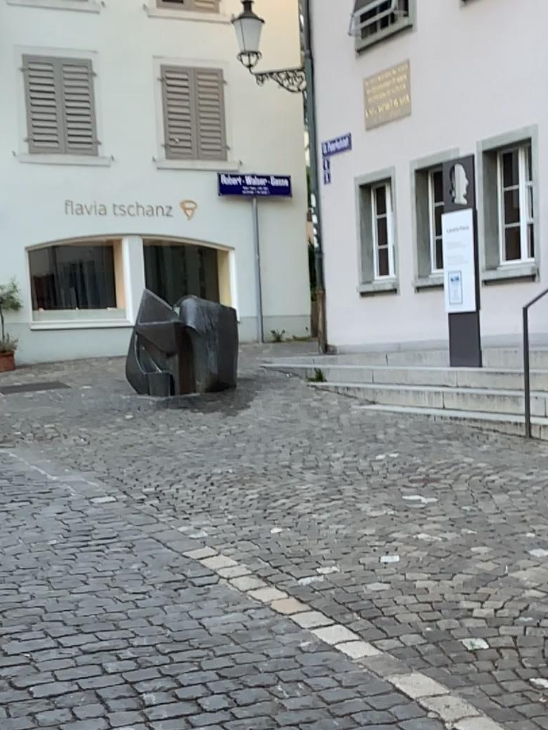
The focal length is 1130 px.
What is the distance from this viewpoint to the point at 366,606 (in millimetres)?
4581

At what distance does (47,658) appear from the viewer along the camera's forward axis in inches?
162

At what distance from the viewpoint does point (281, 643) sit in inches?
170

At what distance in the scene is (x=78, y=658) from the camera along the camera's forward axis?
413cm

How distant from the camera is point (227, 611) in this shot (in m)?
4.68

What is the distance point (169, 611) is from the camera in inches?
186

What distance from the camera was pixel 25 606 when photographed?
483cm
